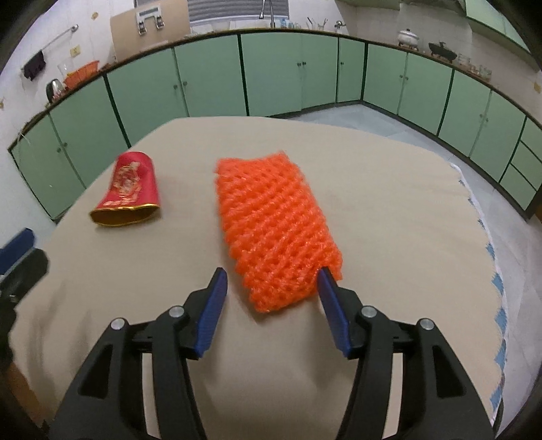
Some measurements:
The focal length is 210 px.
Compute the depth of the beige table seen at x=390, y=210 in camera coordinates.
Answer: 17.0 centimeters
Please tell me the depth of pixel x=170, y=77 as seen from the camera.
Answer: 91.1 centimeters
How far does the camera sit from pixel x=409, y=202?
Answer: 17.5 centimeters
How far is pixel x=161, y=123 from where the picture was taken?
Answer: 108.2 centimeters
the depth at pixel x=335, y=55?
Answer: 131.2 centimeters
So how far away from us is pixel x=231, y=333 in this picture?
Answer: 11.4 centimeters
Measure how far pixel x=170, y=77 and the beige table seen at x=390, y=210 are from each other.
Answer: 134.1 centimeters
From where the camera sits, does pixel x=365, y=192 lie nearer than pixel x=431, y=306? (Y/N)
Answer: N
